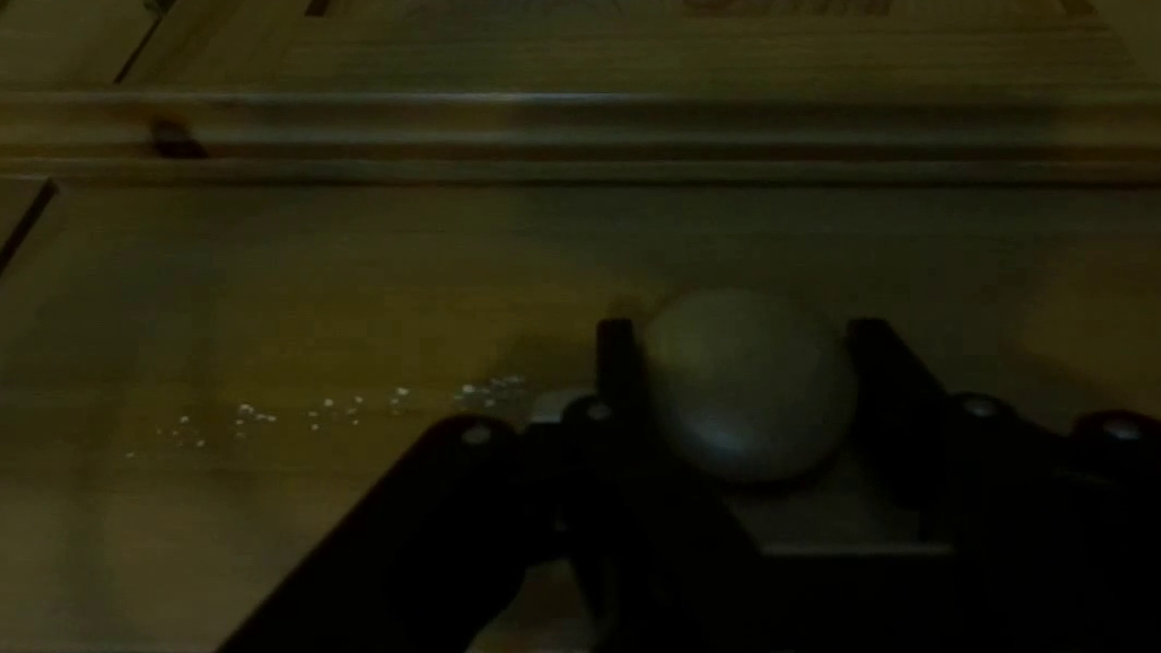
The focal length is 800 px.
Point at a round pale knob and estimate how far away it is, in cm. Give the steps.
Position in the image: (748, 386)
Opposite edges: (737, 289), (768, 481)
Size in pixels = √((768 - 737)² + (481 - 289)²) = 194 px
True size ≈ 4.2 cm
Depth = focal length · true size / size in pixels = 800 · 4.2 / 194 = 17.3 cm
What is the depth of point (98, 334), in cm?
19.8
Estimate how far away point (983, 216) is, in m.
0.222
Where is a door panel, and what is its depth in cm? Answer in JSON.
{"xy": [684, 46], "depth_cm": 27.5}
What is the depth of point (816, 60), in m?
0.267
